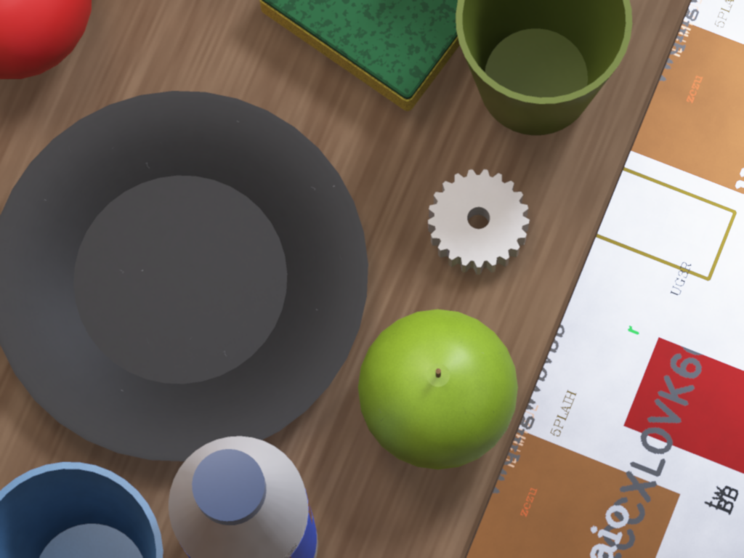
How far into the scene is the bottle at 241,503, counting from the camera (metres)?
1.12
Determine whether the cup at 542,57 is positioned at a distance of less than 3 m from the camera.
yes
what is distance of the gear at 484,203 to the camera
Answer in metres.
1.33
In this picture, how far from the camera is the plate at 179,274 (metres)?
1.33
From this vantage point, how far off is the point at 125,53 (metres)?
1.36
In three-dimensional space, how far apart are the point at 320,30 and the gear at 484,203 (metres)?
0.12
